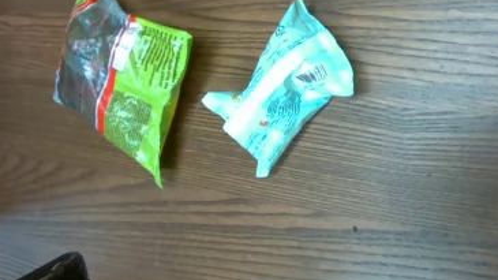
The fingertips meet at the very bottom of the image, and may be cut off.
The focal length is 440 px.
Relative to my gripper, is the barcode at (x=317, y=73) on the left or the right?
right
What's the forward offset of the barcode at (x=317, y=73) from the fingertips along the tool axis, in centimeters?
23.8
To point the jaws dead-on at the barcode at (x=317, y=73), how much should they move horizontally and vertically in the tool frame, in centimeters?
right 1.8, then down 3.5
